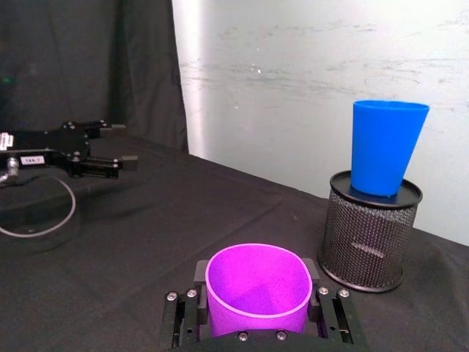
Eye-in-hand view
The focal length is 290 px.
Roughly how long would you say the blue cup is?
Options: 2.6 inches | 3.7 inches | 1.8 inches | 5.3 inches
=> 3.7 inches
What's the distance to the blue cup from the camera position?
Options: 6.1 inches | 3.9 inches | 9.7 inches
=> 9.7 inches
